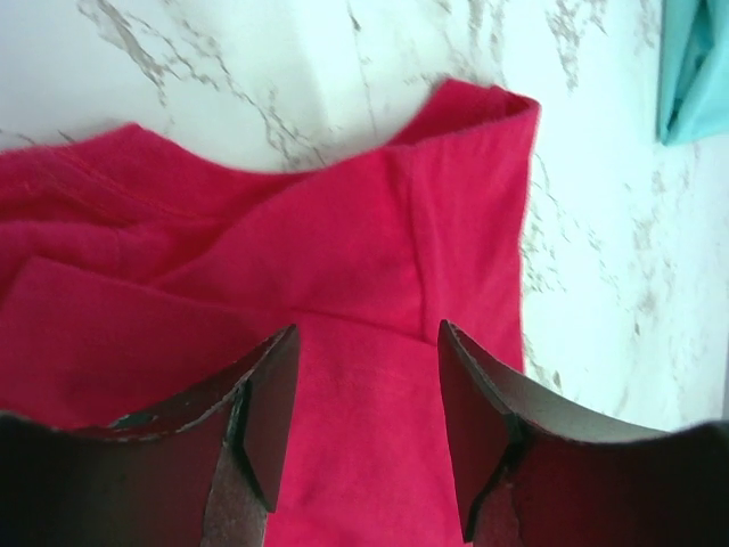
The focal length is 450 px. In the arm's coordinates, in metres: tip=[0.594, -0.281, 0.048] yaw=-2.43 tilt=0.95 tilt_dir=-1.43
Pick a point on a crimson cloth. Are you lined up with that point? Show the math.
Crimson cloth: at (153, 261)
Going straight down, the gripper lands at: (334, 321)
Offset right in the picture ≈ -0.059 m
Offset up in the picture ≈ 0.025 m
Picture right, in the arm's axes = (cos(yaw), sin(yaw)) = (cos(-2.43), sin(-2.43)) = (-0.757, -0.653)
Picture up, in the arm's axes = (-sin(yaw), cos(yaw)) = (0.653, -0.757)
Move = offset right · picture right + offset up · picture up = -0.059 · (-0.757, -0.653) + 0.025 · (0.653, -0.757) = (0.061, 0.020) m
Target = tip + move = (0.594, -0.281) + (0.061, 0.020) = (0.655, -0.261) m
Distance to move = √(0.061² + 0.020²) = 0.064 m
Lined up (within 0.02 m)? 0.064 ≥ 0.02, so no
